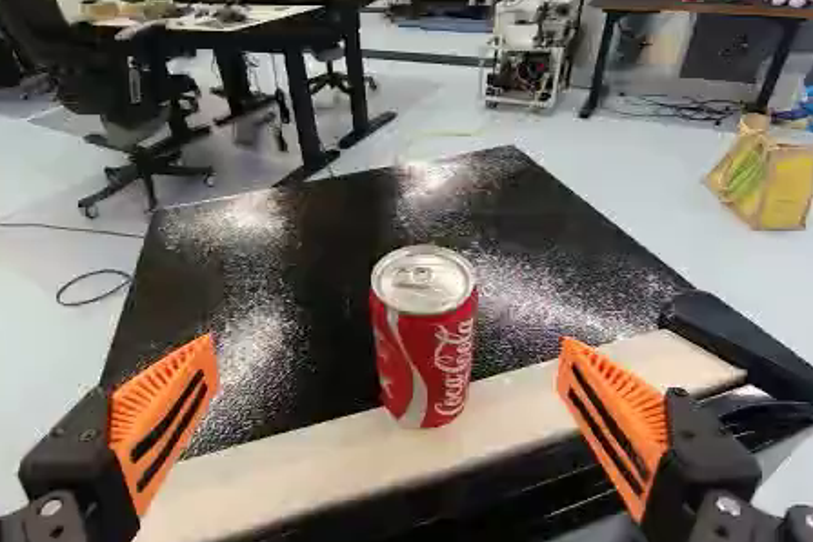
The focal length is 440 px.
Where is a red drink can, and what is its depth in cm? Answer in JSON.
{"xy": [426, 348], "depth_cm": 22.6}
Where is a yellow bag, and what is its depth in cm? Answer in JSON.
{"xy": [772, 173], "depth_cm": 164.7}
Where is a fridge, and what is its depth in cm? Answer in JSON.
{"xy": [288, 275], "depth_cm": 41.1}
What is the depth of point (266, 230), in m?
0.48
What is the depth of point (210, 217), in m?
0.50
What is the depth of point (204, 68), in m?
4.13
